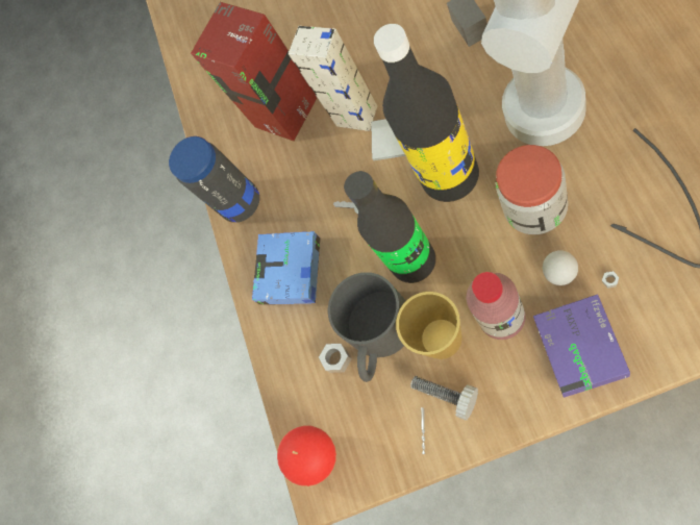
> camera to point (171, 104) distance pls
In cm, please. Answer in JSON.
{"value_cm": 207.5}
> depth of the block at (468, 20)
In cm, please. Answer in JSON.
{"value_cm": 99.5}
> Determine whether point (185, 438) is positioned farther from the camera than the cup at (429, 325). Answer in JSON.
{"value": true}
